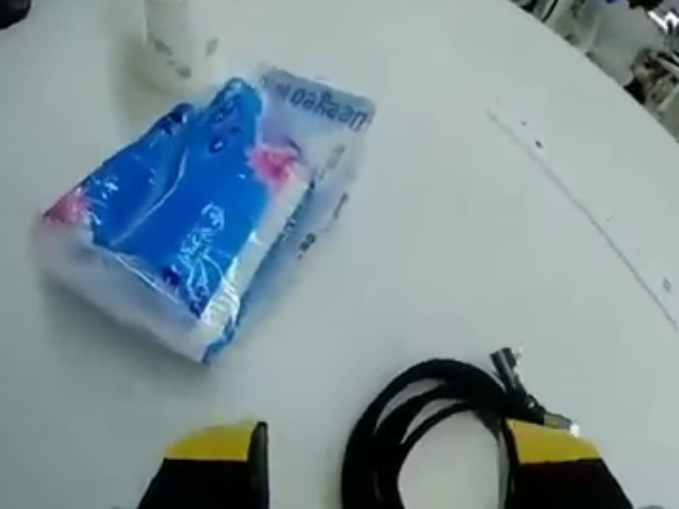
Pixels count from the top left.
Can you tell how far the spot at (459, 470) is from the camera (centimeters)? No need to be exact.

17

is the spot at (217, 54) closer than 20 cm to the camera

nope

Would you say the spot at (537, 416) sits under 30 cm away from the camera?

yep

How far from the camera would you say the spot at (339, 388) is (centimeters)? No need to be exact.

18

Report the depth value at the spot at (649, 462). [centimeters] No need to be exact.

18

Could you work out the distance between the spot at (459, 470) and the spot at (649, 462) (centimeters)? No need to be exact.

15

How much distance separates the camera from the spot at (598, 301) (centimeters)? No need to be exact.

26

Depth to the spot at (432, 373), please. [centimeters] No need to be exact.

19

